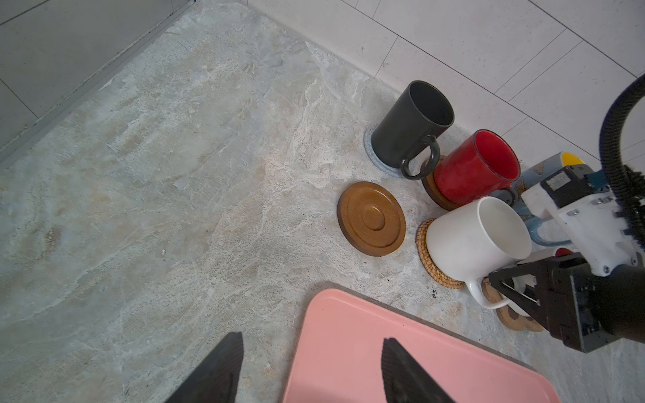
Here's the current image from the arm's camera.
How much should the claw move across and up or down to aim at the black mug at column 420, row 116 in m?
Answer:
0.152 m to the right and 0.060 m up
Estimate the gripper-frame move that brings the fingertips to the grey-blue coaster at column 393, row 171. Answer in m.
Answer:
0.147 m to the right, 0.028 m down and 0.321 m forward
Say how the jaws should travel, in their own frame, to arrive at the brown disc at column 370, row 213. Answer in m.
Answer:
0.092 m to the right, 0.066 m down and 0.243 m forward
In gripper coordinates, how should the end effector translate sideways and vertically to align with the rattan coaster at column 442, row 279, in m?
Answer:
0.198 m to the right and 0.146 m down
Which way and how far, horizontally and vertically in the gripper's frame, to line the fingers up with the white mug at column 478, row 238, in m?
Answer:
0.209 m to the right and 0.063 m down
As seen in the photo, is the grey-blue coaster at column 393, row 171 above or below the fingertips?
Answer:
above
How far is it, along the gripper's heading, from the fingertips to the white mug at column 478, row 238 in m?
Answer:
0.173 m
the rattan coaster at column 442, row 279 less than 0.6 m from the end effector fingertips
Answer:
yep
